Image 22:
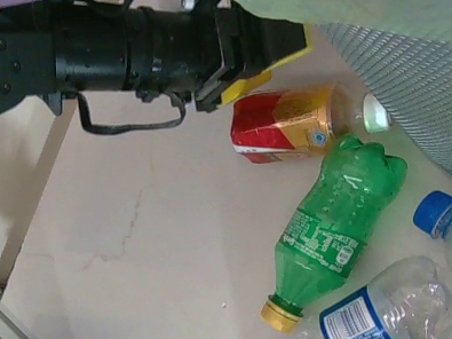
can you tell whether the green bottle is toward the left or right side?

Right.

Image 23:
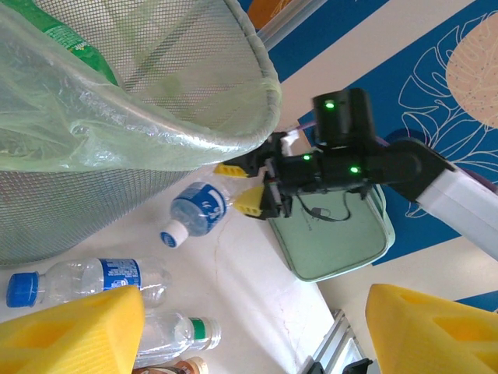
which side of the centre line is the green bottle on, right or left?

Left.

